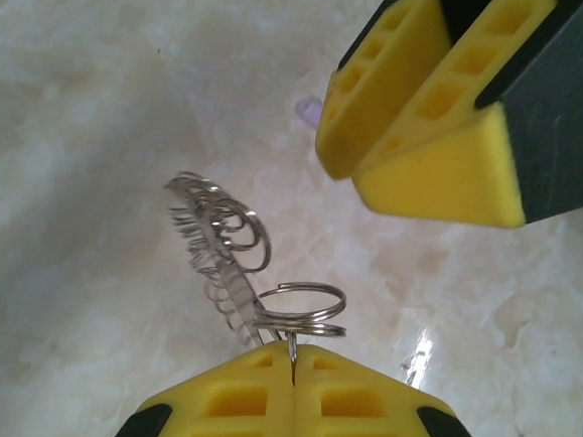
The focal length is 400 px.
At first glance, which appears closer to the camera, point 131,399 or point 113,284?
point 131,399

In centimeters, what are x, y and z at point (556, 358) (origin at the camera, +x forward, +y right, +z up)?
(31.1, 21.0, -11.2)

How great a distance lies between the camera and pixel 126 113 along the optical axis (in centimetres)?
32.2

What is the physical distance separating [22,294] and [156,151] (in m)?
0.137

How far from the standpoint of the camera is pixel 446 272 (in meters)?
0.322

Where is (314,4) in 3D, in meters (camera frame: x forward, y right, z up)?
(0.412, 0.024, 0.223)

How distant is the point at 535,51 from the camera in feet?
0.257

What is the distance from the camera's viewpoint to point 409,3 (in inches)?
4.90

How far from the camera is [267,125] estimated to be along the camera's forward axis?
0.343 m

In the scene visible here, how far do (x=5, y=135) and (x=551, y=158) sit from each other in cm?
34.7

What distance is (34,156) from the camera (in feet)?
0.963

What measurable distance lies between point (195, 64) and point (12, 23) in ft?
0.511

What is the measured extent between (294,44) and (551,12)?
13.17 inches

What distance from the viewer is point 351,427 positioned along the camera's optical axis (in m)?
0.059

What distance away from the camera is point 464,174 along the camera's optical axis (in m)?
0.090

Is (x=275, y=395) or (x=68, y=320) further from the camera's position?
(x=68, y=320)
